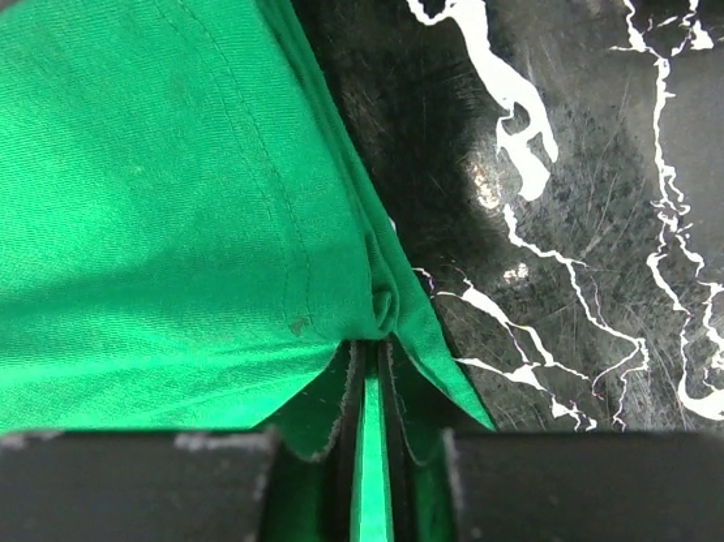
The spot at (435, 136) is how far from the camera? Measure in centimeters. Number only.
12.5
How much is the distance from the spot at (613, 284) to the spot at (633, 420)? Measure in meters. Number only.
0.057
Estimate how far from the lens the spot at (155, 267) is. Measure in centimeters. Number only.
14.4
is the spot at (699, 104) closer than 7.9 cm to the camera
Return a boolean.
false
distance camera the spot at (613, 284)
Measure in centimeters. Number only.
14.2
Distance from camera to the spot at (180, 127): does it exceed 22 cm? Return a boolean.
false
